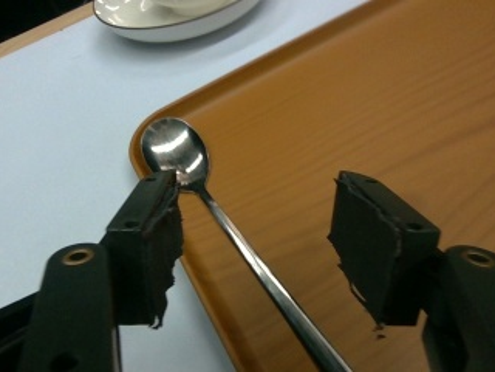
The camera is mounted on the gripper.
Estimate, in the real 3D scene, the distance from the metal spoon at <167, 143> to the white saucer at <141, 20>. 17.7 cm
